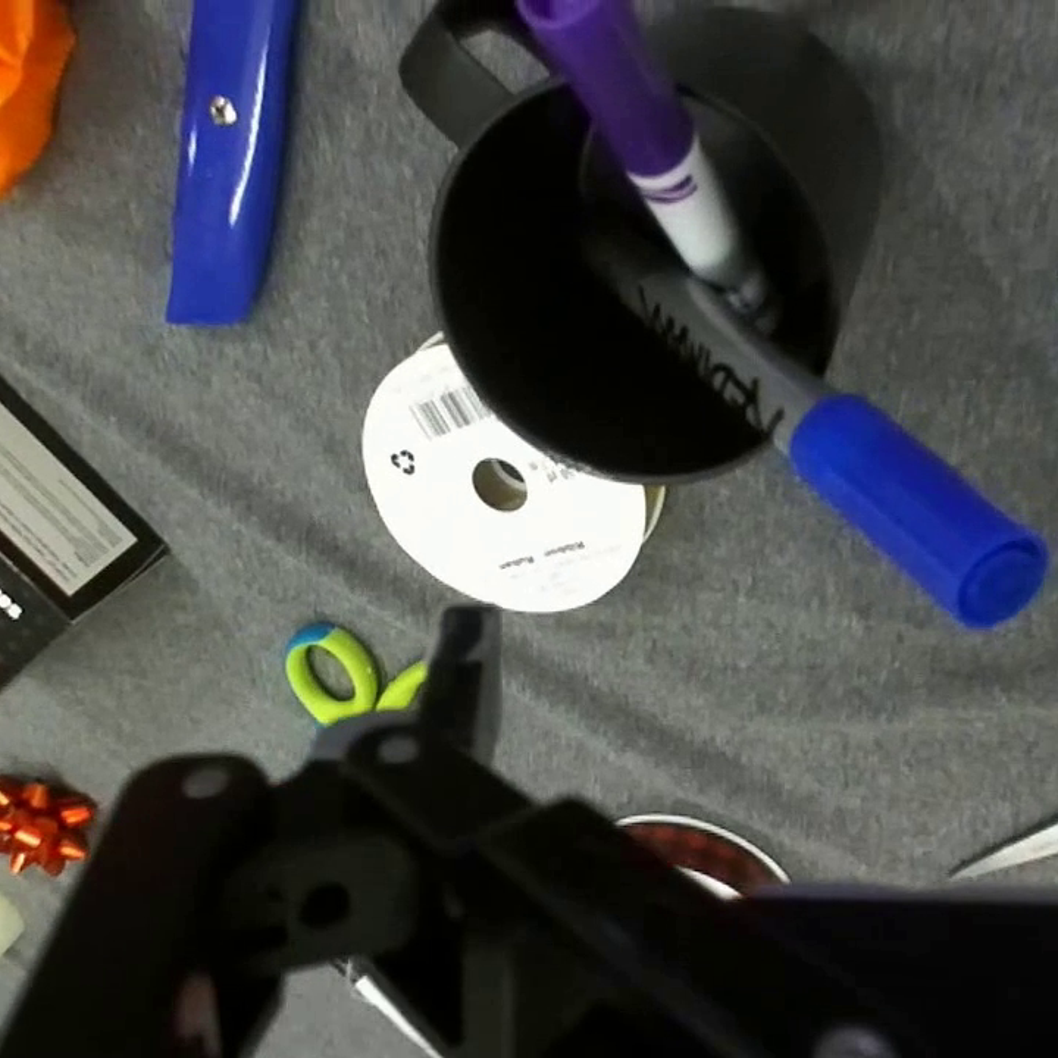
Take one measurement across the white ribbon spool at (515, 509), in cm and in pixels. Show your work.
Physical size: about 10.2 cm
Opposite edges: (368, 408), (619, 581)
Apparent size = sqrt((619 - 368)^2 + (581 - 408)^2) = 305 px
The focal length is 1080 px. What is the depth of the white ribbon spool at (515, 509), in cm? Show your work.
Depth = focal length * physical size / apparent size = 1080 * 10.2 / 305 = 36.1 cm
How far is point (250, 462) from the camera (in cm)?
41.5
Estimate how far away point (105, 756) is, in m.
0.562
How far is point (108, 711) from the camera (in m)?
0.540
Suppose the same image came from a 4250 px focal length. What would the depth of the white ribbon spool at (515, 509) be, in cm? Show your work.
Depth = focal length * physical size / apparent size = 4250 * 10.2 / 305 = 142.1 cm
